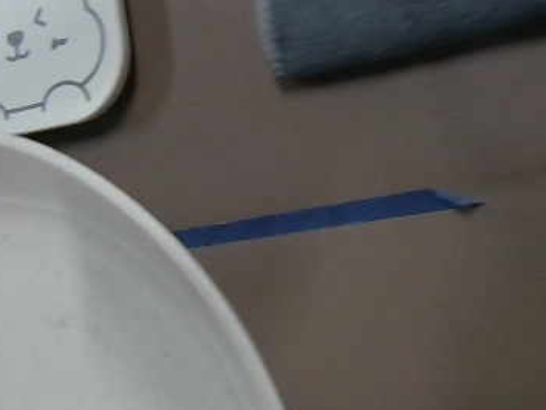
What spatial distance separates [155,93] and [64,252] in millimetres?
169

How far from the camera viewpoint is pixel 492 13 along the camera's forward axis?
0.274m

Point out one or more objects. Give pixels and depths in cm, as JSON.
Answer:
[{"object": "plate", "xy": [20, 367], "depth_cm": 19.7}]

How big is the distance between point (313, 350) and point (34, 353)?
0.153m

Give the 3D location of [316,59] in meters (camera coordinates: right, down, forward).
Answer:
(0.018, -0.062, 0.304)

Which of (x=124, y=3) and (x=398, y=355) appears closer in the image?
(x=398, y=355)

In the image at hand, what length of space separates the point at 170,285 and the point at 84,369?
35 mm

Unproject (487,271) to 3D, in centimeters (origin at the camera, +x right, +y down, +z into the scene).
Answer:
(8.6, 2.7, 29.1)

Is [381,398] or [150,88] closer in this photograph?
[381,398]

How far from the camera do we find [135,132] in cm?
35.2

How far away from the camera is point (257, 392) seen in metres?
0.175

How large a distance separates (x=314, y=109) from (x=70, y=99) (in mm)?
132

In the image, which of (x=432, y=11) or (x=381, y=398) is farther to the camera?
(x=381, y=398)

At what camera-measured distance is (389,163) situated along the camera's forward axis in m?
0.304

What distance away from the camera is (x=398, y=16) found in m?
0.288

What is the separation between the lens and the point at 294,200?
321 mm

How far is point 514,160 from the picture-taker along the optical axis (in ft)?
0.933

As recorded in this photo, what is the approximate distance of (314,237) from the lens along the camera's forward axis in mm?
319
